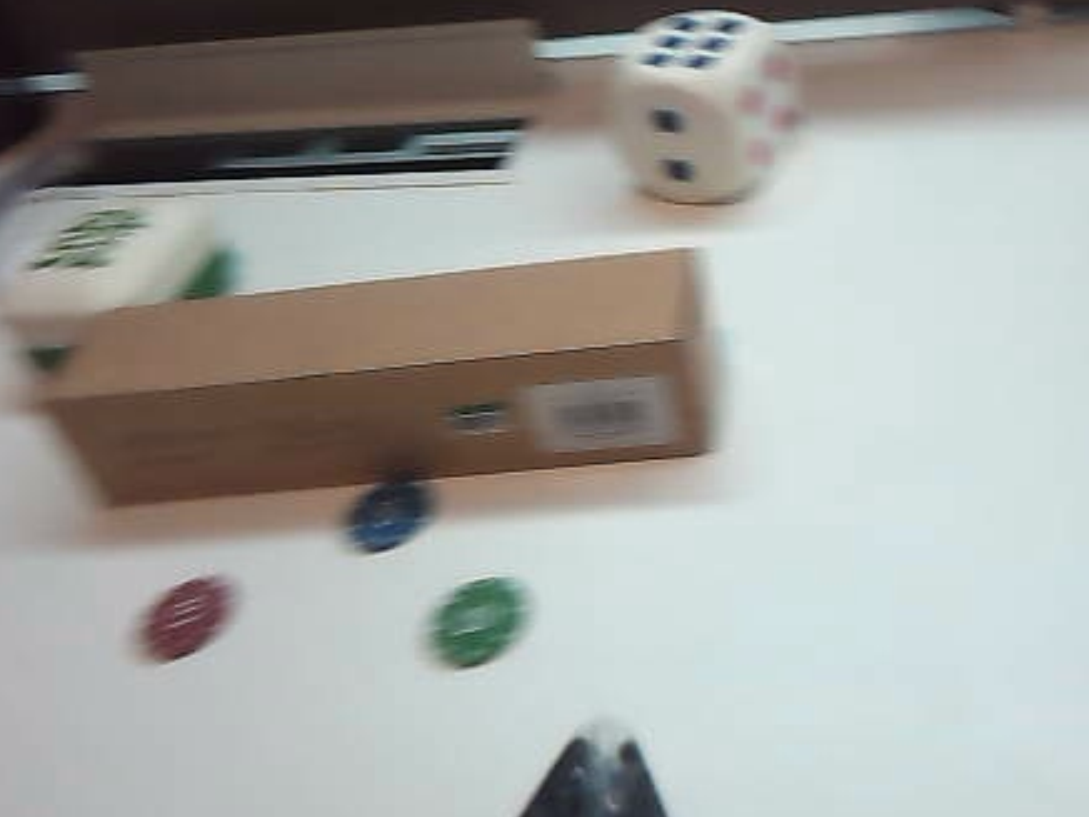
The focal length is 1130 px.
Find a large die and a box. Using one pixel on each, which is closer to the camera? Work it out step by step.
Large die: at (708, 81), depth ≈ 59.4 cm
Box: at (540, 366), depth ≈ 46.7 cm
Depths: 46.7 < 59.4
Closer: box
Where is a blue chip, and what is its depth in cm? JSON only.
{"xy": [390, 510], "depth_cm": 49.9}
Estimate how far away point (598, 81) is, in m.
0.782
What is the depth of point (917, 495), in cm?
45.8
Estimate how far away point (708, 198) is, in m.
0.638
